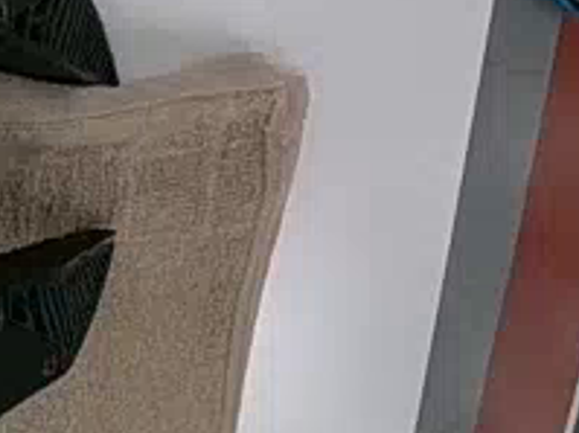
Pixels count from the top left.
1. Give me the depth of point (123, 335). Tell me briefly.
0.227 m from the camera.
2. Which object, point (254, 370) or point (149, 335), has more distance to the camera? Tell me briefly.
Point (254, 370) is more distant.
3. If I'm looking through this camera, how far away is point (94, 45)? Tell me briefly.
Roughly 0.182 m from the viewpoint.
4. Distance between point (94, 45) and point (100, 361) please
Tell me briefly.
About 0.111 m apart.
5. I want to know how far point (469, 350) is from the camera. Tell me briefly.
2.150 m.
6. Let me know the depth of point (126, 167). Tell me briefly.
Around 0.201 m.
7. 0.1 m: is point (100, 361) farther than that from the camera? Yes or no?
yes
